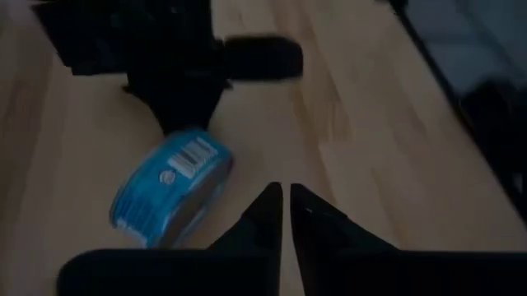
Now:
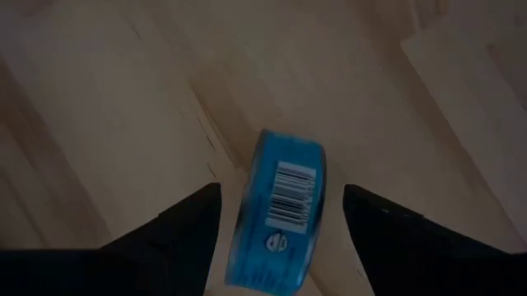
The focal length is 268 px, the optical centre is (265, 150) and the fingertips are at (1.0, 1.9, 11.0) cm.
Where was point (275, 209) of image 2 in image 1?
[179, 156]
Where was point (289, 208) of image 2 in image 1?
[188, 159]
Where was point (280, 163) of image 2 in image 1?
[198, 138]
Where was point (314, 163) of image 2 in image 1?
[217, 147]
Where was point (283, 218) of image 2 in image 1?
[181, 163]
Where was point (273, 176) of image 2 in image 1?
[188, 141]
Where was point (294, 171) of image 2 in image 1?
[204, 144]
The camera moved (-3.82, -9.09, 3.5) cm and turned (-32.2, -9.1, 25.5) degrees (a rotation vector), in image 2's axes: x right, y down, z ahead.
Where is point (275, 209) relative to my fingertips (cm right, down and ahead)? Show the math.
Match in image 1: (179, 156)
Lens distortion: small
Corrected for the turn = (179, 156) rotated by (32.2, 9.1, -25.5) degrees = (193, 31)
Disparity in y = 31 - 209 = -178 px
Pixels from centre = 31 - 150 = -119 px
Depth = (focal length · move down - pixels from centre · move ahead) / disparity = (268 · (-9.09) - (-119) · 3.5) / (-178) = (-2436.12 - (-416.5)) / (-178) = -2019.62 / (-178) = 11.3 cm
Right of the camera = (x - centre x) · depth / focal length = (275 - 265) · 11.3 / 268 = 0.4 cm
Down from the camera = (y - centre y) · depth / focal length = (209 - 150) · 11.3 / 268 = 2.5 cm
Offset = (right, down, depth) - fingertips = (0.4, 2.5, 11.3) - (1.0, 1.9, 11.0) = (-0.6, 0.6, 0.3) cm
If I closed now, would that point be between the fingertips? yes
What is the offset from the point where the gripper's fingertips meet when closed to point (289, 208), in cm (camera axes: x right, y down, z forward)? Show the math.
Match in image 1: (188, 159)
Lens distortion: small
Corrected for the turn = (188, 159) rotated by (32.2, 9.1, -25.5) degrees = (203, 30)
Disparity in y = 30 - 208 = -178 px
Pixels from centre = 30 - 150 = -120 px
Depth = (focal length · move down - pixels from centre · move ahead) / disparity = (268 · (-9.09) - (-120) · 3.5) / (-178) = (-2436.12 - (-420)) / (-178) = -2016.12 / (-178) = 11.3 cm
Right of the camera = (x - centre x) · depth / focal length = (289 - 265) · 11.3 / 268 = 1.0 cm
Down from the camera = (y - centre y) · depth / focal length = (208 - 150) · 11.3 / 268 = 2.4 cm
Offset = (right, down, depth) - fingertips = (1.0, 2.4, 11.3) - (1.0, 1.9, 11.0) = (0.0, 0.5, 0.3) cm
If I closed now, would that point be between the fingertips? yes
